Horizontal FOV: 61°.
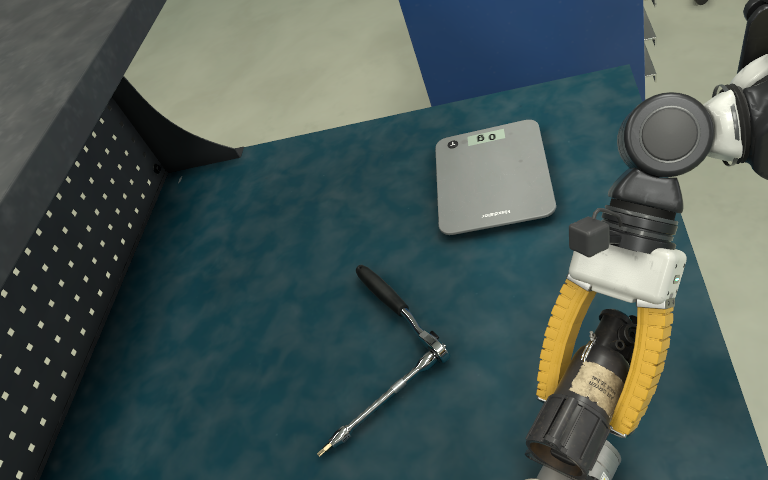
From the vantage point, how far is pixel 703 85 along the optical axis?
85.57 inches

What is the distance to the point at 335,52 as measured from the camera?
3.07m

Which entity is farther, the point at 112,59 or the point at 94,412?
the point at 94,412

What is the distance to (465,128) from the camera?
1116 millimetres

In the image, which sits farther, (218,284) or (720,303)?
(720,303)

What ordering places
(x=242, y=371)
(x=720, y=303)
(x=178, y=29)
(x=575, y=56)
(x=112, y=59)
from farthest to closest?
(x=178, y=29) > (x=720, y=303) > (x=575, y=56) > (x=242, y=371) > (x=112, y=59)

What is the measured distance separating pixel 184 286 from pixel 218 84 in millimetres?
2362

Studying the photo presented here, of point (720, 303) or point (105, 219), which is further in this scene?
point (720, 303)

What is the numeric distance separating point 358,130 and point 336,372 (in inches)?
20.27

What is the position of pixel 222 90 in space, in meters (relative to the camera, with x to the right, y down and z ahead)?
(-0.786, -0.728, 3.161)

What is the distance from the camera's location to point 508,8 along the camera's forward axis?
1.29 meters

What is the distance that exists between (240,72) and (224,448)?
268.5cm

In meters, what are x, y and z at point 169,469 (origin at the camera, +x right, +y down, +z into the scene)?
(-0.276, 0.296, 0.837)

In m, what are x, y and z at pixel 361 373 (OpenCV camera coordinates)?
(-0.029, 0.174, 0.846)

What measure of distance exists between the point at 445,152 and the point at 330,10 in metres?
2.58

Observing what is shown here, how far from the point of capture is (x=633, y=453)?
0.68 metres

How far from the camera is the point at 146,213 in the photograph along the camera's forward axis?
1.22m

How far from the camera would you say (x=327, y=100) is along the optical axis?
2815mm

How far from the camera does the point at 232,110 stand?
3.00 metres

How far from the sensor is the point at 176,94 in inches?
129.08

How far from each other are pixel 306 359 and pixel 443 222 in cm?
27.9

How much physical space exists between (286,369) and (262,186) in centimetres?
41.2

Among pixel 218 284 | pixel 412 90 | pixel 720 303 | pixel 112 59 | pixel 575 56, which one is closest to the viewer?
pixel 112 59
